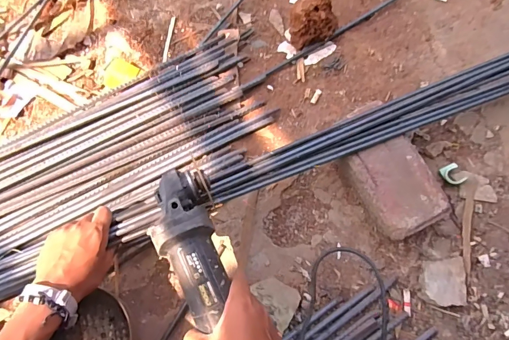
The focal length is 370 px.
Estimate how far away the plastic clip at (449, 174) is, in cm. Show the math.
Edge pixels: (444, 166), (460, 184)
Physical size ~ 3.9 cm
Size in the image = sqrt((460 - 444)**2 + (184 - 166)**2) = 24 px
Depth = focal length * physical size / size in the image = 370 * 3.9 / 24 = 60.1 cm
